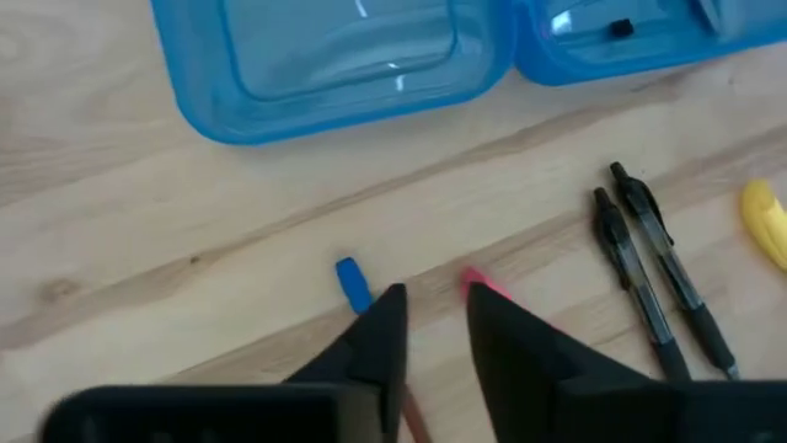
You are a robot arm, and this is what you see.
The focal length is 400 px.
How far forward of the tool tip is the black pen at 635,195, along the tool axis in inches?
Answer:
4 in
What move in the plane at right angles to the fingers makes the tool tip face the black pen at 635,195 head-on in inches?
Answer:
4 in right, 0 in up
